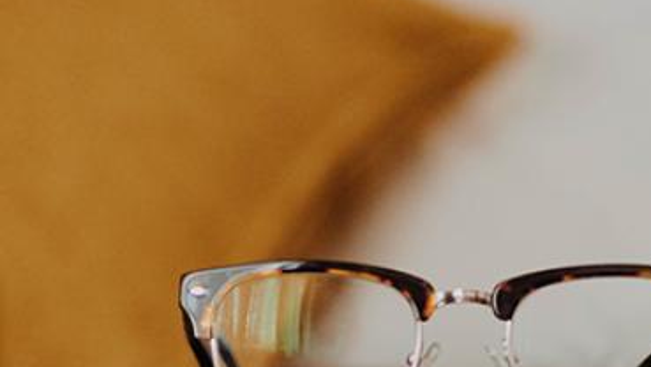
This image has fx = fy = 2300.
Question: How far away does the eyeglass nose bridge sit from the point where this was shot, in inches? A rough figure will do.
Answer: Approximately 23 in.

